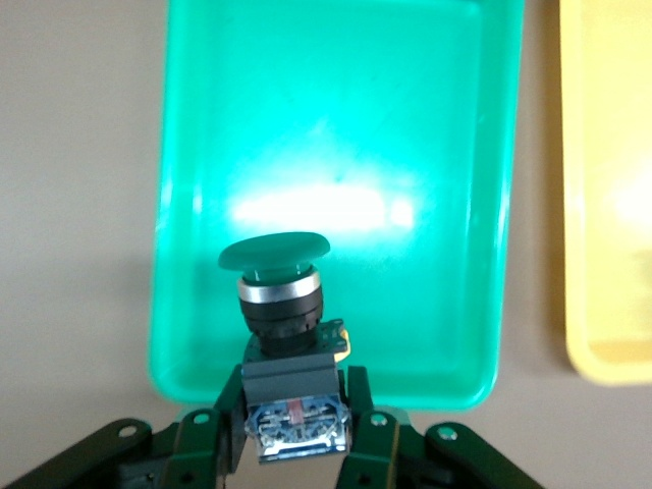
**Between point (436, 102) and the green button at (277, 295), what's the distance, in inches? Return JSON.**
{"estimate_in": 9.6}

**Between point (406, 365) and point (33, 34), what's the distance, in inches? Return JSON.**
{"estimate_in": 14.6}

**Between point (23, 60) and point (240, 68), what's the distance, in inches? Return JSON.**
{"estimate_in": 6.1}

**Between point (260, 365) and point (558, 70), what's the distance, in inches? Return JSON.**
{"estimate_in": 13.1}

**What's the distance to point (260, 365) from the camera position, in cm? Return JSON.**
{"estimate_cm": 13.0}

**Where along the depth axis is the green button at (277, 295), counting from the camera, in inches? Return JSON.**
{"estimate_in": 5.1}

